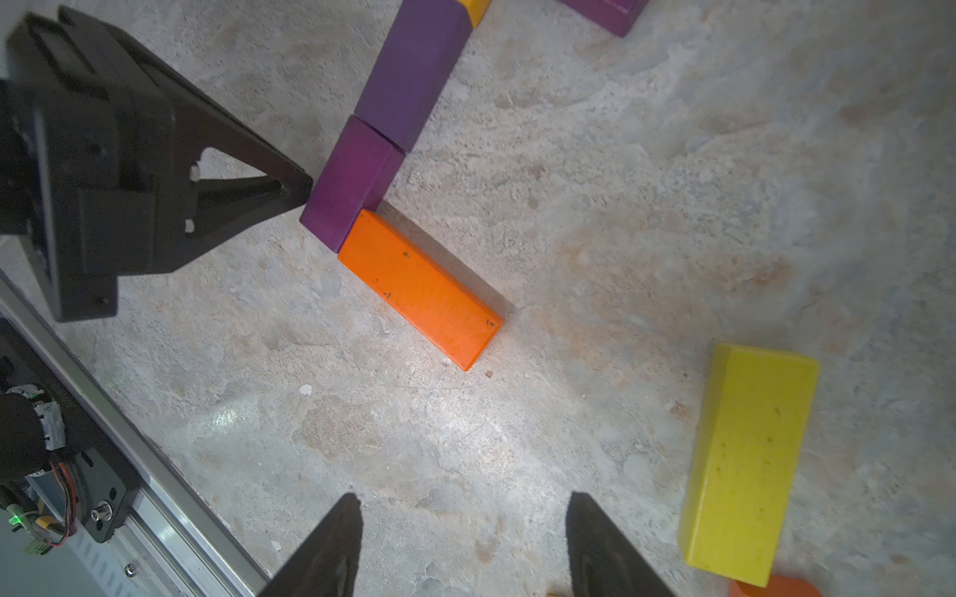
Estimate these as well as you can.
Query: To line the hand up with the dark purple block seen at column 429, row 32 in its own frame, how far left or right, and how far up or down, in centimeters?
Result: Go 1.7 cm to the left and 12.9 cm up.
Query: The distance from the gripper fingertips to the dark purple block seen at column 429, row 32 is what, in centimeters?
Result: 18.6 cm.
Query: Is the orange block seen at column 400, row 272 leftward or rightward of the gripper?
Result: Left.
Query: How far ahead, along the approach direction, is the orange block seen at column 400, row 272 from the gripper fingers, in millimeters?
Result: About 101 mm, forward only.
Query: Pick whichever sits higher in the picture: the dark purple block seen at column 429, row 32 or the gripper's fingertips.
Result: In the picture, the dark purple block seen at column 429, row 32 appears higher than the gripper's fingertips.
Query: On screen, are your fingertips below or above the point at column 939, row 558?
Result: The fingertips appear above the point at column 939, row 558 in the image.
